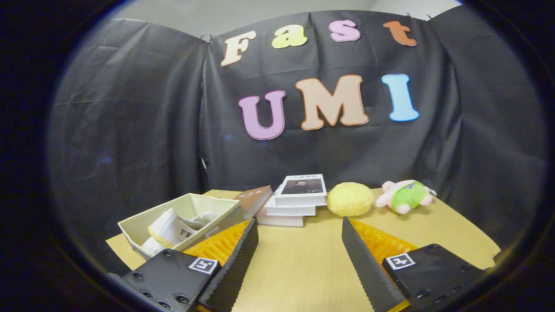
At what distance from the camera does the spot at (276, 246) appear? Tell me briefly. 41.7 cm, roughly.
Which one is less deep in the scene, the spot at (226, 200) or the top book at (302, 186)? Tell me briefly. Should be the spot at (226, 200).
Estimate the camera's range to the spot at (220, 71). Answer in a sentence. That's 112.9 cm.
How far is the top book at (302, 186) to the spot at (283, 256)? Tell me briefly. Just about 31.7 cm.
